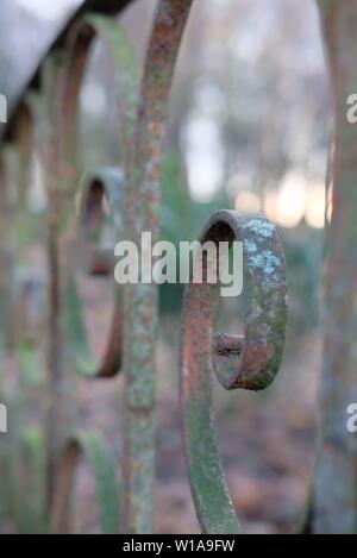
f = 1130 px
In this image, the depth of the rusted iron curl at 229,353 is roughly 49.0 cm.
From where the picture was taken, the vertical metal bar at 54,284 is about 80.8 cm away.
